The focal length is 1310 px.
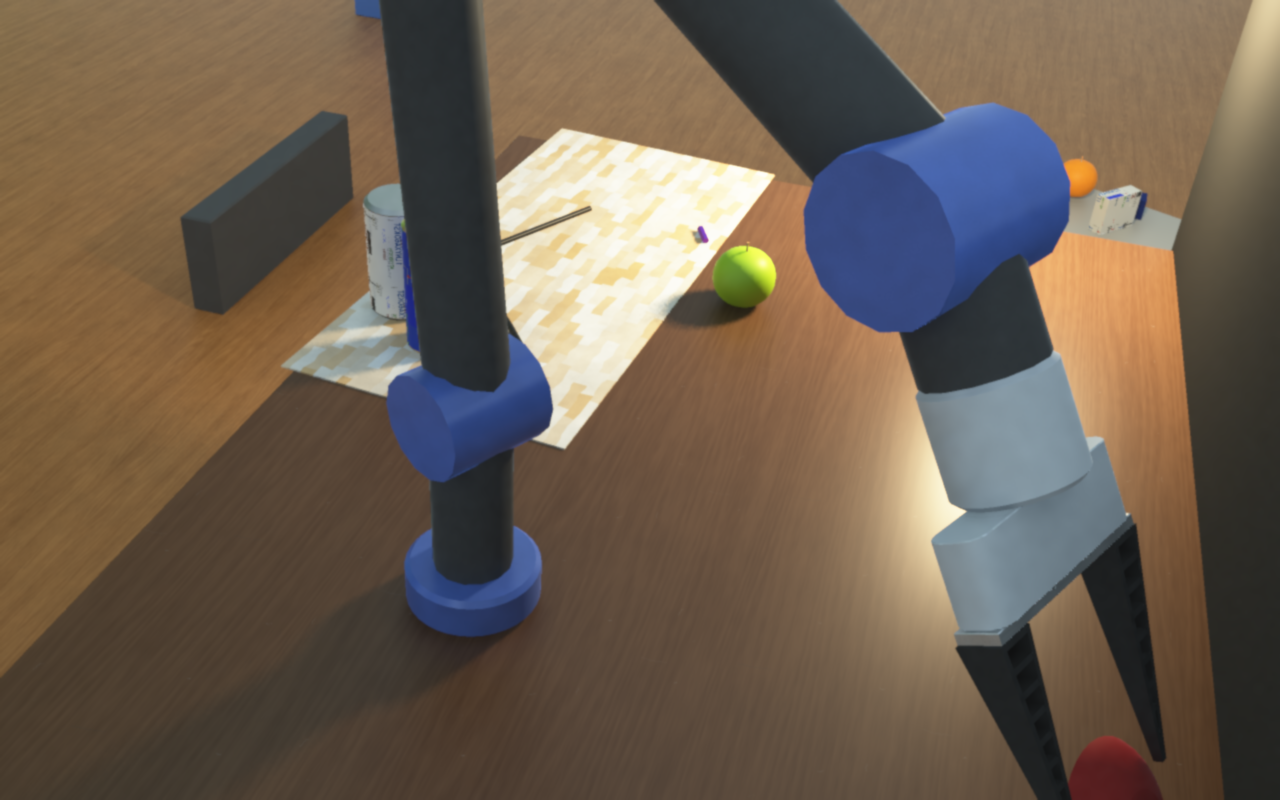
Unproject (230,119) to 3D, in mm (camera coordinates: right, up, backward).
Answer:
(-1114, 763, -3562)

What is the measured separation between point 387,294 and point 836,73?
32.03 inches

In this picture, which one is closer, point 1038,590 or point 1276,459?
point 1038,590

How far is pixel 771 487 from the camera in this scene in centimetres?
112.5

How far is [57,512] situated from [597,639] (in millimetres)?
1562

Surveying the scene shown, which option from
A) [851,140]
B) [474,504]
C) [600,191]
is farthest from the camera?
[600,191]

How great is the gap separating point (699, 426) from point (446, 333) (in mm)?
402

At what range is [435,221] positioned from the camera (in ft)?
2.624

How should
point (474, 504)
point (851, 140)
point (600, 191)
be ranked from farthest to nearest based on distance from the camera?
1. point (600, 191)
2. point (474, 504)
3. point (851, 140)

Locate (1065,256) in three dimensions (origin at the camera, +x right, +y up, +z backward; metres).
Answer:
(0.490, 0.165, -1.509)

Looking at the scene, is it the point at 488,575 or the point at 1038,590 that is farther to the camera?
the point at 488,575

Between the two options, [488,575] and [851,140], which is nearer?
[851,140]

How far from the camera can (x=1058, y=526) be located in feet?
1.859

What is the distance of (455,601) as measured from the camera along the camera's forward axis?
37.02 inches

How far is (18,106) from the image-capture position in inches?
139.86

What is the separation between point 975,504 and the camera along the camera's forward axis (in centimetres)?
55.7

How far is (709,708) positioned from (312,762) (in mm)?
270

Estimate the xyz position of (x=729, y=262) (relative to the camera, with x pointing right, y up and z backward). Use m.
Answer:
(0.092, 0.141, -1.340)

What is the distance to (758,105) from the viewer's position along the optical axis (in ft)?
1.874

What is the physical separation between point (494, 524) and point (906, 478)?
0.401 meters

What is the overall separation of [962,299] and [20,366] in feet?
7.942

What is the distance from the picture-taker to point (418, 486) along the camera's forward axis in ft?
3.606

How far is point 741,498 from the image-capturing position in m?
1.111
